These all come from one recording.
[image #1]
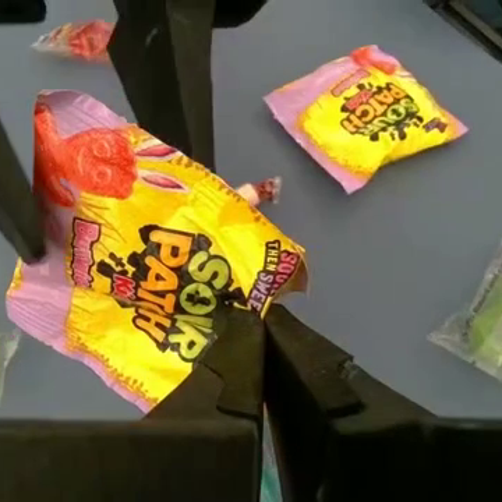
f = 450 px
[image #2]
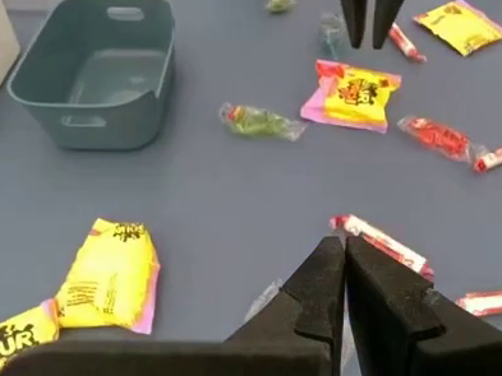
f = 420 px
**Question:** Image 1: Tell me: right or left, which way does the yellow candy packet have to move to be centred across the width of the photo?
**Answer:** left

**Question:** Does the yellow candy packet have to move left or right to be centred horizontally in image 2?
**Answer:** right

